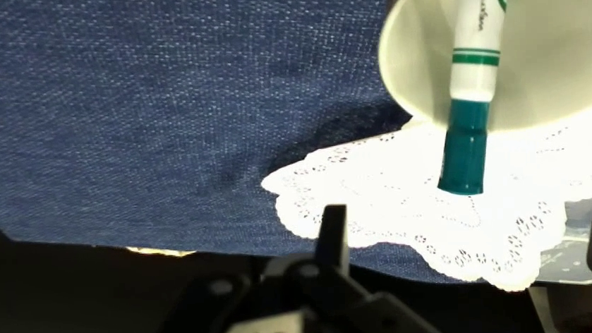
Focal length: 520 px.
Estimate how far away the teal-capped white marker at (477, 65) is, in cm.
18.5
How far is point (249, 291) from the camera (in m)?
0.116
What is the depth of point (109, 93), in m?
0.322
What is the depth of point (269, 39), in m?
0.284
